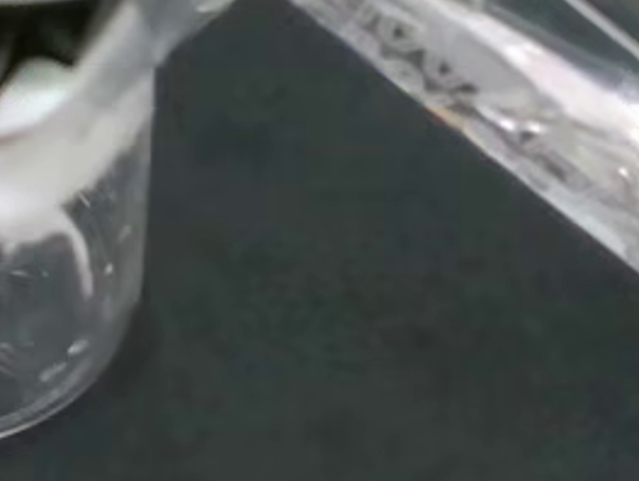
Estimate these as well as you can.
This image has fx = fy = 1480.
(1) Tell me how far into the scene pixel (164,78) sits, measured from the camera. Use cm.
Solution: 26.8cm
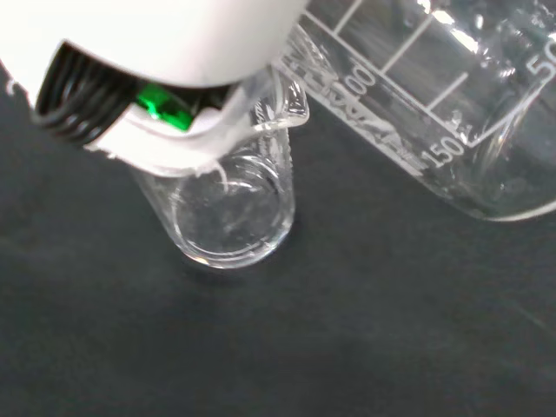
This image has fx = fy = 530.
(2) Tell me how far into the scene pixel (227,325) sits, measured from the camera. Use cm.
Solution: 24.1cm
